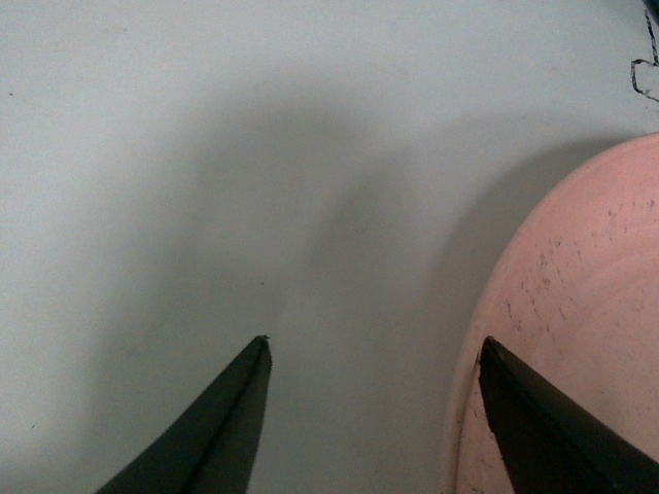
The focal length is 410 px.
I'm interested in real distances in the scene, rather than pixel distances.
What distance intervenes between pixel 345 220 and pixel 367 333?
35 millimetres

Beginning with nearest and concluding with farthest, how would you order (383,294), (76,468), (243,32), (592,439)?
1. (592,439)
2. (76,468)
3. (383,294)
4. (243,32)

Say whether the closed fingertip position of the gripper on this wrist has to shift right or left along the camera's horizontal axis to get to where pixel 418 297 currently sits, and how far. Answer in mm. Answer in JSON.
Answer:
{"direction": "right", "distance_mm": 18}

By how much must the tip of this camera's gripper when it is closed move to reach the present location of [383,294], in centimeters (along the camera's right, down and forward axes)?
(0.7, -0.9, 2.1)

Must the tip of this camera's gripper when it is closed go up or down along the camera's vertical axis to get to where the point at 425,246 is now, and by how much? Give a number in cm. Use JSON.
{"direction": "up", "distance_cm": 2.3}

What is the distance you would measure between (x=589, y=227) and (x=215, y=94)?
0.130 m

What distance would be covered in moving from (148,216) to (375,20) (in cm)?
11.4

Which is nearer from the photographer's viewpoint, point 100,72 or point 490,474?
point 490,474

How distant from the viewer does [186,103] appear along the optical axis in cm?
13.3

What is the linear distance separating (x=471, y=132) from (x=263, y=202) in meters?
0.080

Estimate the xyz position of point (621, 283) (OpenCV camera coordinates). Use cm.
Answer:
(9.7, 1.0, 13.5)

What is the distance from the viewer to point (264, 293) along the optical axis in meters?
0.117

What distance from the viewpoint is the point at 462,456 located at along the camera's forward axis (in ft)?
0.331

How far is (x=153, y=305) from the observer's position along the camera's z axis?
0.364 feet

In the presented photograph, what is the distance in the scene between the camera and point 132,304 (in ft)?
0.361

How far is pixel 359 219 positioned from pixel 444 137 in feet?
0.153

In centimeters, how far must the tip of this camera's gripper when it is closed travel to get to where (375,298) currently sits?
2.2

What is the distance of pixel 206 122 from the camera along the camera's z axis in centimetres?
13.2

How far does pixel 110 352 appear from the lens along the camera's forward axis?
10.5 centimetres

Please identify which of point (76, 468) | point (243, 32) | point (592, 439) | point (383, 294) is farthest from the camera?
point (243, 32)

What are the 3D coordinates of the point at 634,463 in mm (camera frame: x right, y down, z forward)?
(47, 33, 63)

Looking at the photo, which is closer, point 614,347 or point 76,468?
point 76,468

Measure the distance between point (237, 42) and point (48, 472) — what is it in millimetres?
139

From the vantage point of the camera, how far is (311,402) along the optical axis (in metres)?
0.109

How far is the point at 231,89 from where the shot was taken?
0.452 feet

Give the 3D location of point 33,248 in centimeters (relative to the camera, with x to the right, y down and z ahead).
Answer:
(-8.0, -0.1, 11.0)

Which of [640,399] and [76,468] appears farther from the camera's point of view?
[640,399]
